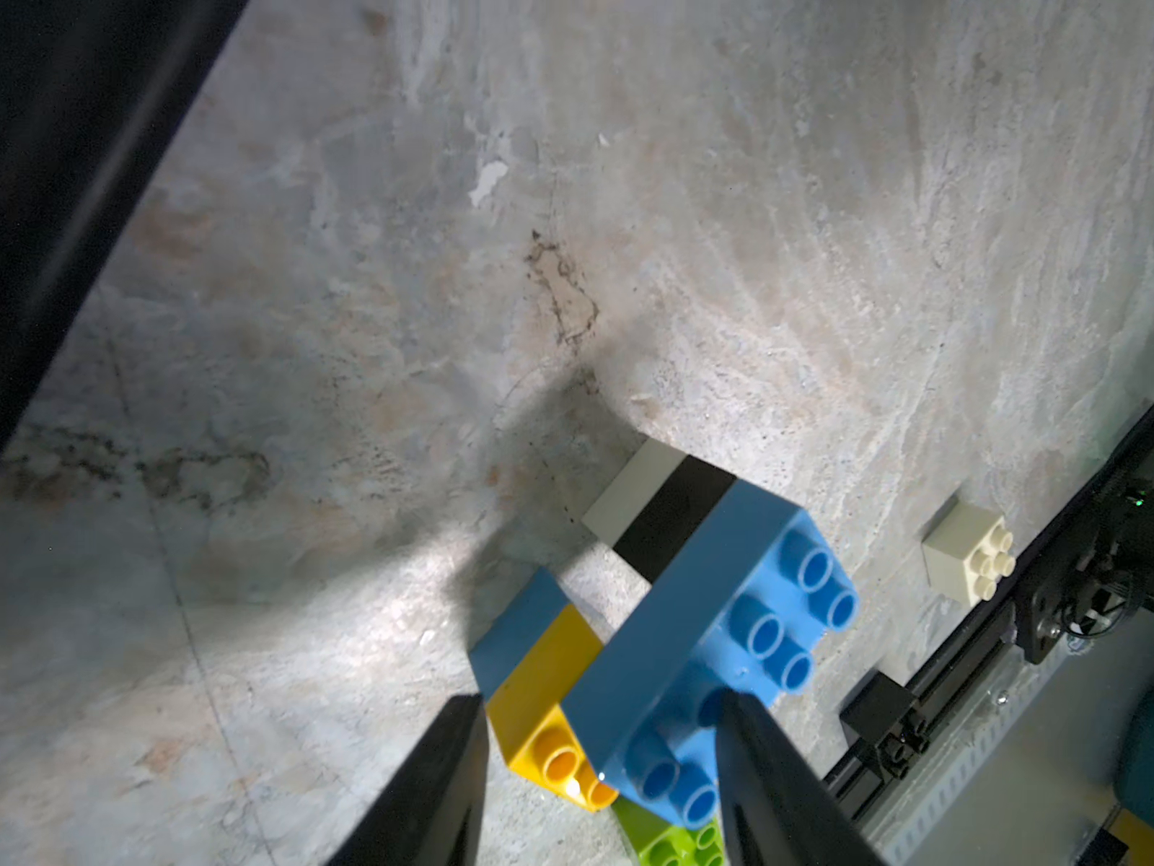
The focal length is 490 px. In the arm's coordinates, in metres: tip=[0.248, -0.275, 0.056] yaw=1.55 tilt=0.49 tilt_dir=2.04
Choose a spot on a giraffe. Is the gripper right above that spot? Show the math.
Giraffe: pixel (694, 639)
Where the gripper would land: (598, 716)
Gap right in the image: about 0.017 m
Gap up in the image: about 0.016 m
Image right, in the arm's axes = (cos(yaw), sin(yaw)) = (cos(1.55), sin(1.55)) = (0.021, 1.000)
Image up, in the arm's axes = (-sin(yaw), cos(yaw)) = (-1.000, 0.021)
Move = gap right * image right + gap up * image up = 0.017 * (0.021, 1.000) + 0.016 * (-1.000, 0.021) = (-0.016, 0.017) m
Target = tip + move = (0.248, -0.275) + (-0.016, 0.017) = (0.232, -0.258) m
Length of the move = sqrt((-0.016)^2 + 0.017^2) = 0.023 m
Lined up (within 0.02 m)? 0.023 >= 0.02, so no
